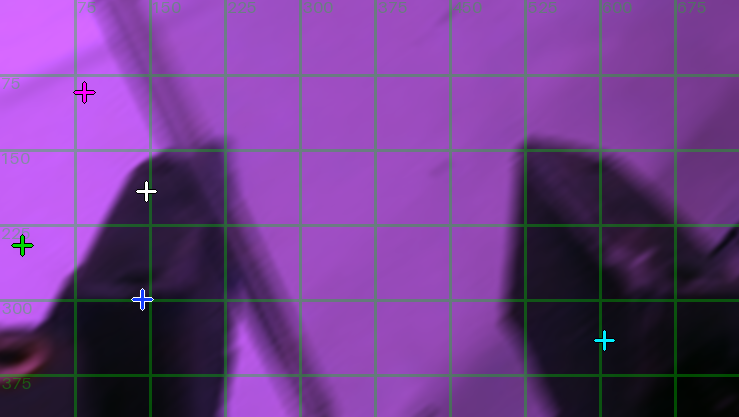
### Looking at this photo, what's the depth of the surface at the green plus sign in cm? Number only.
17.3

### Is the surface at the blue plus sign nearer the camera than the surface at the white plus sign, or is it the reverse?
surface at the blue plus sign

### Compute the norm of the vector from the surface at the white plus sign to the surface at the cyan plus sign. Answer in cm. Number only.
4.9

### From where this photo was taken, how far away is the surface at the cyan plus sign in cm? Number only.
8.0

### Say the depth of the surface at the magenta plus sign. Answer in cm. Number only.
20.6

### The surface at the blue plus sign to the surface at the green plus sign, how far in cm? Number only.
11.0

